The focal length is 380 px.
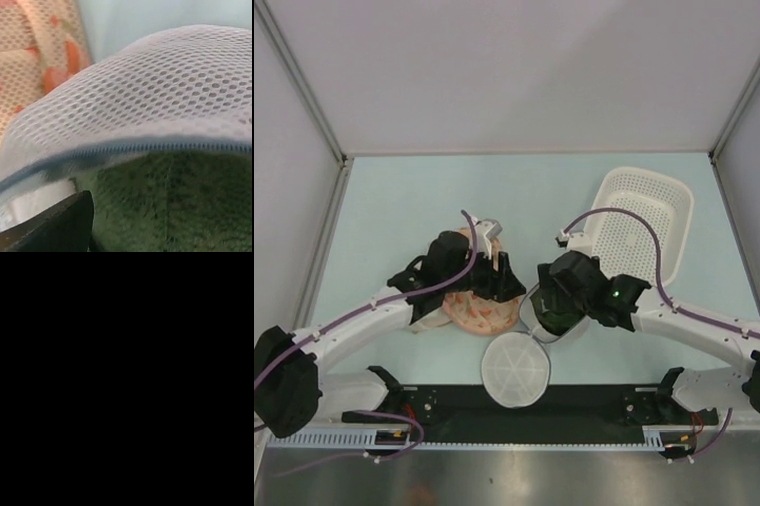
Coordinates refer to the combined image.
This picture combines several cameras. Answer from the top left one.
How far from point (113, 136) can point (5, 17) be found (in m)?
0.157

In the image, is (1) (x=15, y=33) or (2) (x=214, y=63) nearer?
(2) (x=214, y=63)

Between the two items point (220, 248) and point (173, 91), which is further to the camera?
point (220, 248)

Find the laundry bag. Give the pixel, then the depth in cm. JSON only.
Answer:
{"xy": [190, 86], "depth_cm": 12.6}

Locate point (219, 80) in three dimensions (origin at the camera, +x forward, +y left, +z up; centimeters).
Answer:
(12.8, -3.2, 1.5)

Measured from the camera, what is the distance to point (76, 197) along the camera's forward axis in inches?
5.47

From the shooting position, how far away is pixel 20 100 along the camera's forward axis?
0.244 m

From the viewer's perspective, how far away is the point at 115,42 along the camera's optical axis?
0.256m

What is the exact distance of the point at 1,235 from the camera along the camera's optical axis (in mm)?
105

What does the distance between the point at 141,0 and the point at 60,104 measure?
0.127 metres

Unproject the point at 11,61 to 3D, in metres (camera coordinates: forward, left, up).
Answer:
(0.241, 0.065, 0.037)

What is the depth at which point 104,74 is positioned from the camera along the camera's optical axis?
0.498ft

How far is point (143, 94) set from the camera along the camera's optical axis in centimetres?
12.9

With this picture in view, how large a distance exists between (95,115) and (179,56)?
0.040 metres

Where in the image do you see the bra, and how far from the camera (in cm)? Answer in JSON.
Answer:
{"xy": [199, 224], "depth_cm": 15.6}

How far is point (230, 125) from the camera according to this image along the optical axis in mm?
105

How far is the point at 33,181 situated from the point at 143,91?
49mm

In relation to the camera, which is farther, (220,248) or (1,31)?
(1,31)

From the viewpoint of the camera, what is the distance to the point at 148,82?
0.134m
